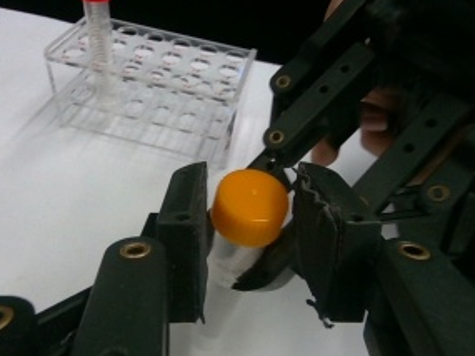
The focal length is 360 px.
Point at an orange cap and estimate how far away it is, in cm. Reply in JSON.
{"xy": [249, 207], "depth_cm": 9.6}
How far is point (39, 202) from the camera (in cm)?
26.8
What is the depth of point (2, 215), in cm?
25.6
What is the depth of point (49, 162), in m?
0.295
